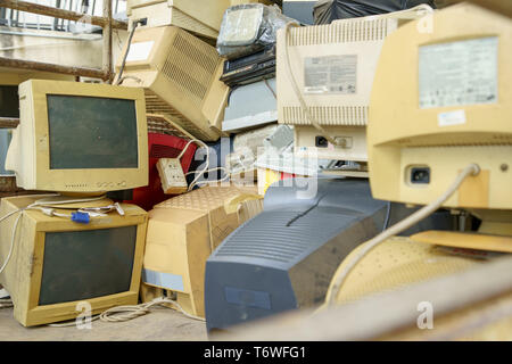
Prompt: Of the dusty monitor screen near (x=87, y=264) and the stacked monitor near (x=331, y=83), which sits deeper in the scene?
Response: the dusty monitor screen

Prompt: how wide would u say the label sticker on monitor near (x=459, y=73) is
(in meters)
Response: approximately 0.14m

Prompt: I'd like the distance from the camera to the white power cord near (x=396, y=231). (in meters)
Response: approximately 1.31m

Prompt: For the red plastic object near (x=155, y=154) and the label sticker on monitor near (x=459, y=73), which is farther from the camera?
Response: the red plastic object

Prompt: The red plastic object near (x=155, y=154) to the stacked monitor near (x=331, y=83), how far, in meters?
Response: approximately 1.05m

